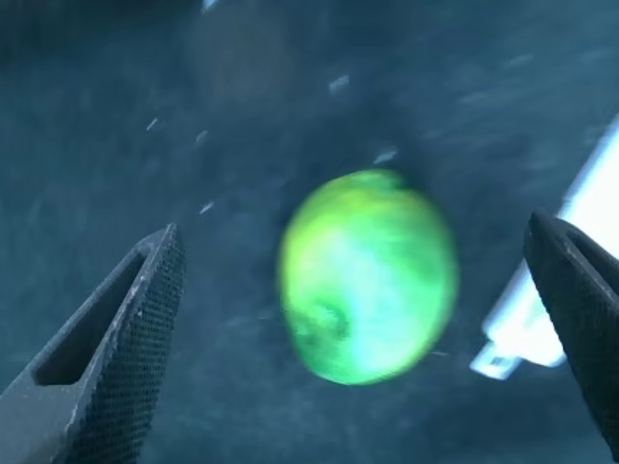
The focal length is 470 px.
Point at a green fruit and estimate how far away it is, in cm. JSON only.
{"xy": [369, 259], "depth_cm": 14.9}
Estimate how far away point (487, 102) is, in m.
0.199
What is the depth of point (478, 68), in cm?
19.4
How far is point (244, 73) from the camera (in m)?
0.181
